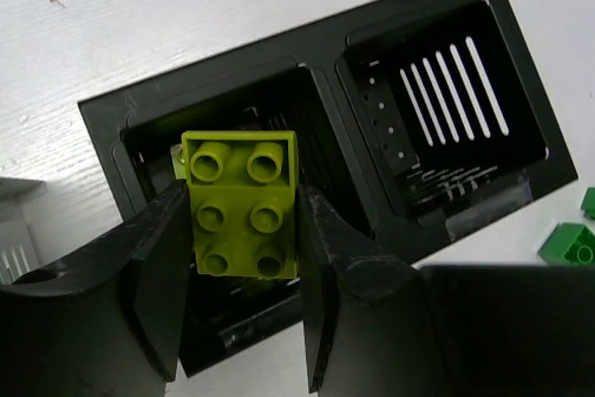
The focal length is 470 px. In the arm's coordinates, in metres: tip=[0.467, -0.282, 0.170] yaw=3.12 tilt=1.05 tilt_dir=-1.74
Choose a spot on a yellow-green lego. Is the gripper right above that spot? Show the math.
Yellow-green lego: pixel (241, 173)
Spot straight below the gripper: (246, 193)
Error right in the image ≈ -0.003 m
Error up in the image ≈ 0.006 m
Image right, in the arm's axes = (cos(yaw), sin(yaw)) = (cos(3.12), sin(3.12)) = (-1.000, 0.022)
Image up, in the arm's axes = (-sin(yaw), cos(yaw)) = (-0.022, -1.000)
Move = error right × image right + error up × image up = -0.003 × (-1.000, 0.022) + 0.006 × (-0.022, -1.000) = (0.003, -0.006) m
Goal = tip + move = (0.467, -0.282) + (0.003, -0.006) = (0.470, -0.288) m
Distance to move = √(0.003² + (-0.006)²) = 0.007 m
Lined up (within 0.02 m)? 0.007 < 0.02, so yes
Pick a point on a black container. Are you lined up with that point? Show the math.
Black container: pixel (383, 90)
Spot straight below the gripper: (246, 193)
Error right in the image ≈ 0.116 m
Error up in the image ≈ 0.073 m
Image right, in the arm's axes = (cos(yaw), sin(yaw)) = (cos(3.12), sin(3.12)) = (-1.000, 0.022)
Image up, in the arm's axes = (-sin(yaw), cos(yaw)) = (-0.022, -1.000)
Move = error right × image right + error up × image up = 0.116 × (-1.000, 0.022) + 0.073 × (-0.022, -1.000) = (-0.118, -0.070) m
Goal = tip + move = (0.467, -0.282) + (-0.118, -0.070) = (0.349, -0.352) m
Distance to move = √((-0.118)² + (-0.070)²) = 0.137 m
Lined up (within 0.02 m)? 0.137 ≥ 0.02, so no
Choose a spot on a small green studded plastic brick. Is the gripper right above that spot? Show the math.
Small green studded plastic brick: pixel (571, 243)
Spot straight below the gripper: (246, 193)
Error right in the image ≈ 0.262 m
Error up in the image ≈ -0.030 m
Image right, in the arm's axes = (cos(yaw), sin(yaw)) = (cos(3.12), sin(3.12)) = (-1.000, 0.022)
Image up, in the arm's axes = (-sin(yaw), cos(yaw)) = (-0.022, -1.000)
Move = error right × image right + error up × image up = 0.262 × (-1.000, 0.022) + (-0.030) × (-0.022, -1.000) = (-0.261, 0.036) m
Goal = tip + move = (0.467, -0.282) + (-0.261, 0.036) = (0.206, -0.246) m
Distance to move = √((-0.261)² + 0.036²) = 0.263 m
Lined up (within 0.02 m)? 0.263 ≥ 0.02, so no
